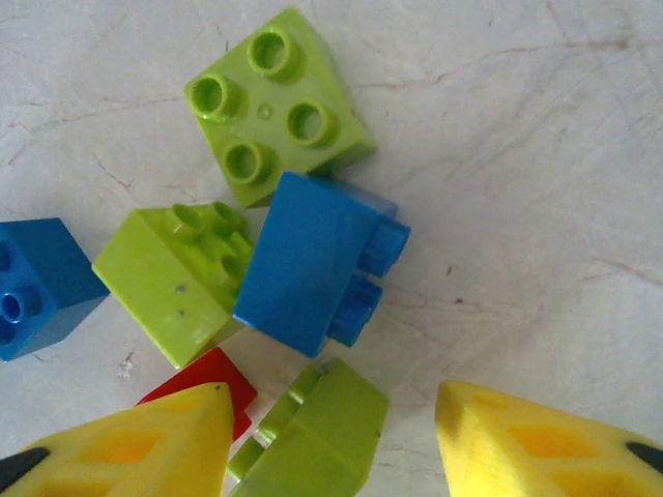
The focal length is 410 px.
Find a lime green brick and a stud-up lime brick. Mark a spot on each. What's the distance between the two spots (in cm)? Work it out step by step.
Lime green brick: pixel (321, 432), depth ≈ 8.3 cm
Stud-up lime brick: pixel (173, 263), depth ≈ 8.5 cm
Difference across the image ≈ 4.6 cm
Depth difference = 8.5 − 8.3 = 0.2 cm
Straight-line distance = √(difference across the image² + depth difference²) = √(4.6² + 0.2²) = 4.6 cm
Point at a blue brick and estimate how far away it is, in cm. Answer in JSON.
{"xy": [329, 233], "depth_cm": 7.4}
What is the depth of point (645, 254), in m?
0.086
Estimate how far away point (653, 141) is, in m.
0.083
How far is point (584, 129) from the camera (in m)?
0.086
